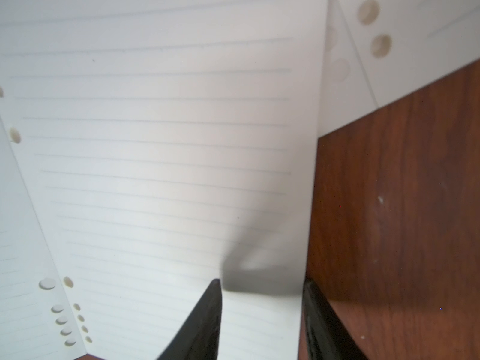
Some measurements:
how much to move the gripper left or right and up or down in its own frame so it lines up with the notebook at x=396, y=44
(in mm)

right: 37 and up: 94

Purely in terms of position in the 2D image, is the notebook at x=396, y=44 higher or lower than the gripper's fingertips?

higher

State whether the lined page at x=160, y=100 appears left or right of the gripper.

left

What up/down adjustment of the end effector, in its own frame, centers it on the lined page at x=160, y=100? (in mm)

up: 78

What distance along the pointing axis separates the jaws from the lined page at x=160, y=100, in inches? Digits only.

0.7

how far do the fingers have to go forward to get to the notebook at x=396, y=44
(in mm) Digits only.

7

